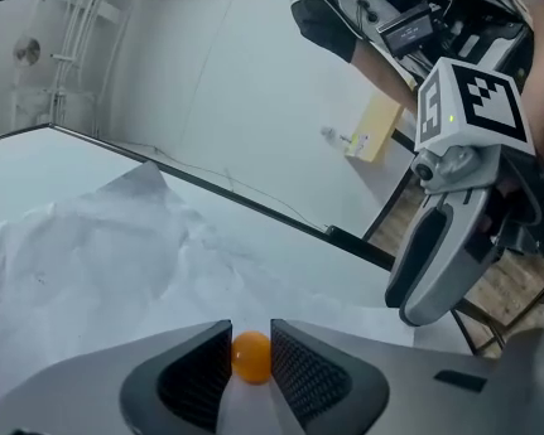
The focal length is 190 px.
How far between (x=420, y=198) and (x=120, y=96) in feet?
9.780

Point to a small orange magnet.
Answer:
[249,358]

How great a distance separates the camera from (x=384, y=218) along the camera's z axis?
1.785m

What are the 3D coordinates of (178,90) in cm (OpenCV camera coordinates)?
(-80.9, -116.7, 141.2)

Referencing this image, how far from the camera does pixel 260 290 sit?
0.151 meters

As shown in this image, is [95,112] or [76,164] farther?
[95,112]

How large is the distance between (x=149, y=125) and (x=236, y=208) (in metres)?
1.941

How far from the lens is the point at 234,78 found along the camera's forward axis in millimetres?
1383

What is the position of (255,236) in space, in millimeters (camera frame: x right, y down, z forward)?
(-19, 22, 216)

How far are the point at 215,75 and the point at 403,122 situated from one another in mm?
1549

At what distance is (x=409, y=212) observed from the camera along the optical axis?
155.2 cm

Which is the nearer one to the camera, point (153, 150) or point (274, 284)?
point (274, 284)

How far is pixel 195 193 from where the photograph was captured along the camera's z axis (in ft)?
0.772

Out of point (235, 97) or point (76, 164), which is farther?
point (235, 97)

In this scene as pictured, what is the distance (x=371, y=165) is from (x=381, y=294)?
65.91 inches

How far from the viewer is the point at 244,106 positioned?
1.484m

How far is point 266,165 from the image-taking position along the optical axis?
1696 mm

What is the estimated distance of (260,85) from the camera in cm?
140.3
